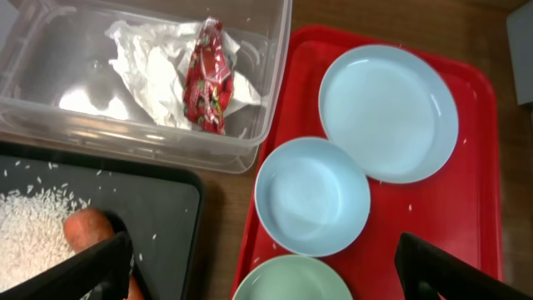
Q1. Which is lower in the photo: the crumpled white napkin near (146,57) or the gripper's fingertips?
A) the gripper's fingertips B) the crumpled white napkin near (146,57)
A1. A

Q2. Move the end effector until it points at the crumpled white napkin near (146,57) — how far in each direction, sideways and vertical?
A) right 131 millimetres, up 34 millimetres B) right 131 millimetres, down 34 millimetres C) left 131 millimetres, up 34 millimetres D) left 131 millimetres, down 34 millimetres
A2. C

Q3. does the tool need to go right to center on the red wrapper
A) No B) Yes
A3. A

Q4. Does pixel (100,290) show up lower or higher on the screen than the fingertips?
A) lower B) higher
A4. A

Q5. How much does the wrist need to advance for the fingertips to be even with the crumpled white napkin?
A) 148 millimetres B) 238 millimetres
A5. B

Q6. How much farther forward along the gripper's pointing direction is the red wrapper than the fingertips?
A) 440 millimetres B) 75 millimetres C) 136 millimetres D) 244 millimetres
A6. D

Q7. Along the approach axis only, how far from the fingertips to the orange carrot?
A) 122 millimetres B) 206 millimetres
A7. A

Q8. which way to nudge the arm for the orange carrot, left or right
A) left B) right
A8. A

